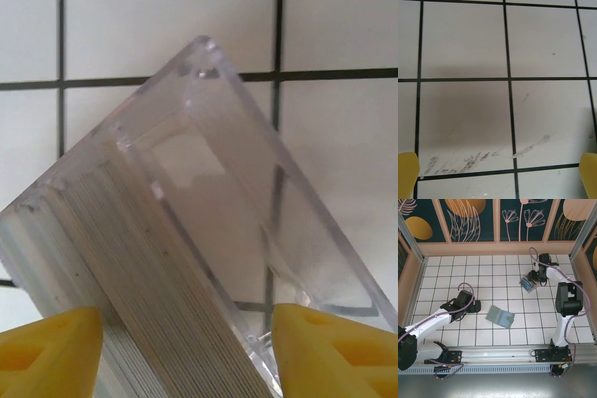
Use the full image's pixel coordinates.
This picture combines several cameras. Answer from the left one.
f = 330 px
Q: what's the forward distance to the box near (247, 193) from the fingertips along the tool axis
(in mm) Tell me briefly.
A: 59 mm in the pointing direction.
Q: If I want the fingers aimed exactly at the box near (247, 193), how do I shift them without going forward (mm)? Tell me briefly.
A: About 27 mm to the right and 12 mm up.
